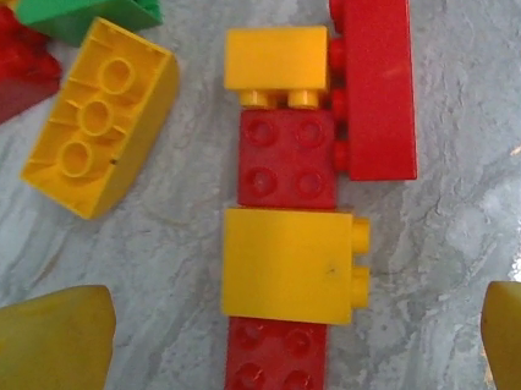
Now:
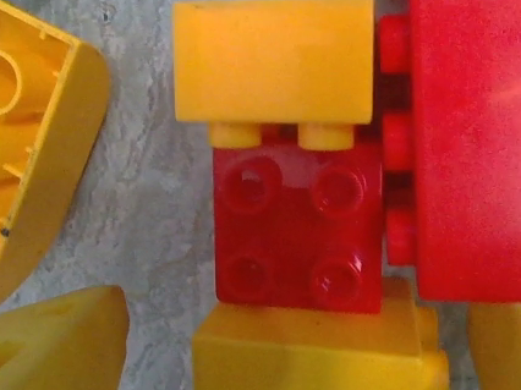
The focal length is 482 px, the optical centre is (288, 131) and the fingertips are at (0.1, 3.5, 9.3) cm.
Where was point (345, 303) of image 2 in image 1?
[312, 199]
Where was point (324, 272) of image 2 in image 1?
[301, 180]
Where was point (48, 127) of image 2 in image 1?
[147, 101]
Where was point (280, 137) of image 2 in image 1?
[278, 104]
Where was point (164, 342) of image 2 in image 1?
[196, 257]
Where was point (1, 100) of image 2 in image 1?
[120, 86]
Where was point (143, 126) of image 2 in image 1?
[194, 114]
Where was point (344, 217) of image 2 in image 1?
[312, 146]
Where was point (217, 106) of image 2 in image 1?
[247, 80]
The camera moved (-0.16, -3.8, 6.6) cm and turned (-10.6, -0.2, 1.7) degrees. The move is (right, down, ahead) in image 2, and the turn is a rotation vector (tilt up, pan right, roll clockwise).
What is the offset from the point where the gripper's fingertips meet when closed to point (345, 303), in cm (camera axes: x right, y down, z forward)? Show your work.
Same point in image 1: (312, 199)
Lens distortion: small
Corrected for the turn = (312, 199) rotated by (10.6, 0.2, -1.7) degrees = (314, 109)
Shift in y = 109 - 303 = -194 px
Pixels from centre = 109 - 131 = -22 px
Depth = (focal length * move down - pixels from centre * move ahead) / shift = (482 * (-3.8) - (-22) * 6.6) / (-194) = (-1831.6 - (-145.2)) / (-194) = -1686.4 / (-194) = 8.7 cm
Right of the camera = (x - centre x) * depth / focal length = (345 - 288) * 8.7 / 482 = 1.0 cm
Down from the camera = (y - centre y) * depth / focal length = (303 - 131) * 8.7 / 482 = 3.1 cm
Offset = (right, down, depth) - fingertips = (1.0, 3.1, 8.7) - (0.1, 3.5, 9.3) = (0.9, -0.4, -0.6) cm
Would closing now pinch that exact spot? yes
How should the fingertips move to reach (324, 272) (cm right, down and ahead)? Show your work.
Same point in image 1: (301, 180)
Lens distortion: small
Corrected for the turn = (301, 180) rotated by (10.6, 0.2, -1.7) degrees = (303, 90)
Shift in y = 90 - 272 = -182 px
Pixels from centre = 90 - 131 = -41 px
Depth = (focal length * move down - pixels from centre * move ahead) / shift = (482 * (-3.8) - (-41) * 6.6) / (-182) = (-1831.6 - (-270.6)) / (-182) = -1561 / (-182) = 8.6 cm
Right of the camera = (x - centre x) * depth / focal length = (324 - 288) * 8.6 / 482 = 0.6 cm
Down from the camera = (y - centre y) * depth / focal length = (272 - 131) * 8.6 / 482 = 2.5 cm
Offset = (right, down, depth) - fingertips = (0.6, 2.5, 8.6) - (0.1, 3.5, 9.3) = (0.5, -1.0, -0.7) cm
Would closing now pinch that exact spot? maybe
